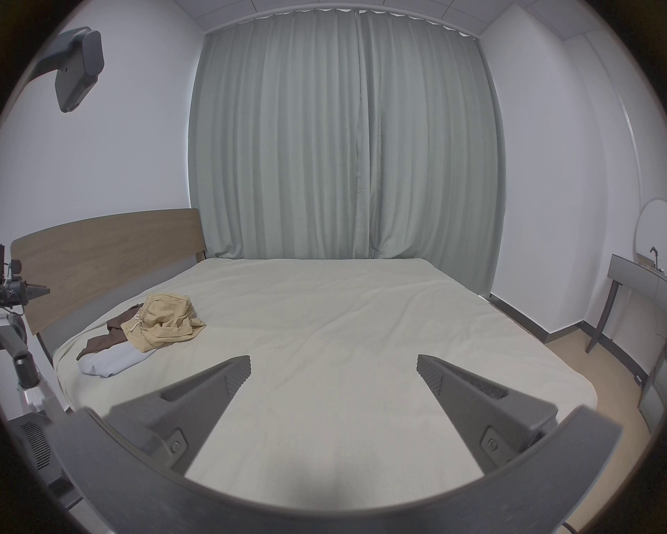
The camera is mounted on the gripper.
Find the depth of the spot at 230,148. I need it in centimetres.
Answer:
121.5 centimetres
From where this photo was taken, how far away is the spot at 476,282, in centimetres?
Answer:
143.4 centimetres
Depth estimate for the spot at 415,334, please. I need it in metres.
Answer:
0.534 metres
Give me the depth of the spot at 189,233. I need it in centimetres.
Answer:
124.9 centimetres
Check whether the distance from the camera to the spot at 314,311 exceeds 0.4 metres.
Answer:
yes
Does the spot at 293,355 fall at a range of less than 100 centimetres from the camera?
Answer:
yes
